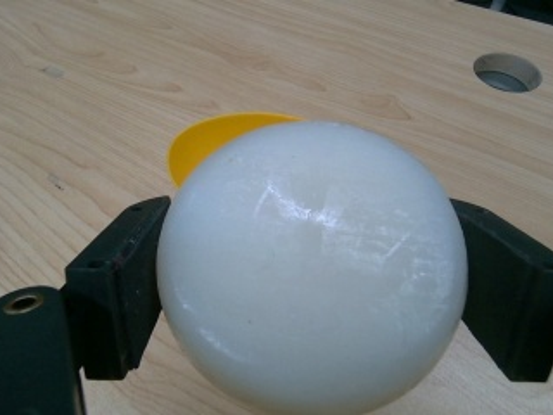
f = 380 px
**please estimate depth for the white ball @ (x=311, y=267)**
Around 72 millimeters

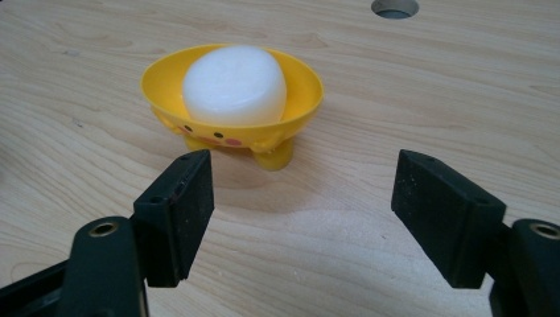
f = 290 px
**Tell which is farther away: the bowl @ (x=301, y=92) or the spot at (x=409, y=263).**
The bowl @ (x=301, y=92)

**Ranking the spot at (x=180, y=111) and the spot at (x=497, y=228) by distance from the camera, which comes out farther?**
The spot at (x=180, y=111)

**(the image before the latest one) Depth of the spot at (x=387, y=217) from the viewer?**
Around 76 millimeters

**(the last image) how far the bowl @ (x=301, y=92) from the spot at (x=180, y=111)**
Around 87 millimeters

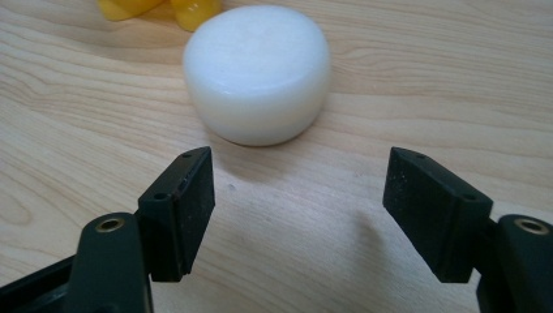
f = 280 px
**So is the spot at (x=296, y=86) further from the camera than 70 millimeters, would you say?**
Yes

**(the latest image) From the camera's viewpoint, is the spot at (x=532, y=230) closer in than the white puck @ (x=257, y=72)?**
Yes

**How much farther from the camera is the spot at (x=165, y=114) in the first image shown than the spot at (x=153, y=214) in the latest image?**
211 millimeters

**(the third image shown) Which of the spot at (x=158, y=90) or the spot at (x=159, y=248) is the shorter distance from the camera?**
The spot at (x=159, y=248)

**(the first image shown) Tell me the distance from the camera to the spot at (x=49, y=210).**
Around 230 millimeters

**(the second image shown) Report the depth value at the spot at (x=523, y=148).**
Around 199 millimeters

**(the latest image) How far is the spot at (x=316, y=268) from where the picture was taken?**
Around 106 millimeters

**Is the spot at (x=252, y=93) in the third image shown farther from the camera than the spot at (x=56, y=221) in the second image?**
No

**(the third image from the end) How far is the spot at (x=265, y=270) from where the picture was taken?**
Around 72 millimeters

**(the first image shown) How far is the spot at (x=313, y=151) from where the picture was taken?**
Around 82 millimeters

